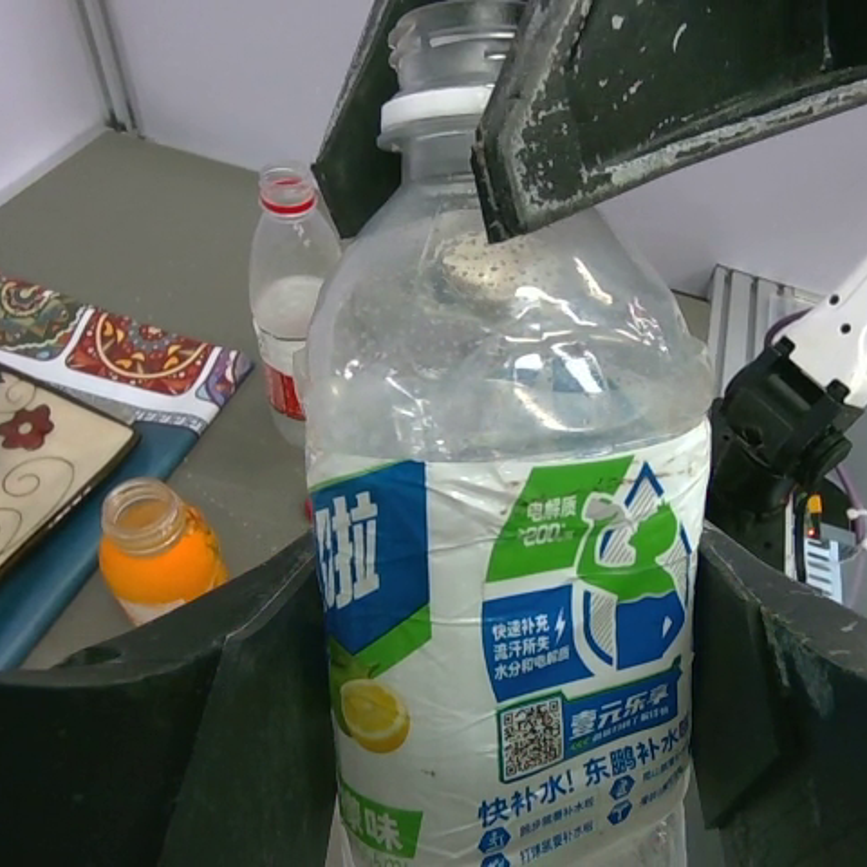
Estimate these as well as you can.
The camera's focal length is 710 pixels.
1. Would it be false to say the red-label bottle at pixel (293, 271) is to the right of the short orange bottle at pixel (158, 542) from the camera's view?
no
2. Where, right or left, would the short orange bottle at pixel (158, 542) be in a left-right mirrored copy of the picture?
right
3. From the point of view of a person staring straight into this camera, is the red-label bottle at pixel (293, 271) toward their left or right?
right
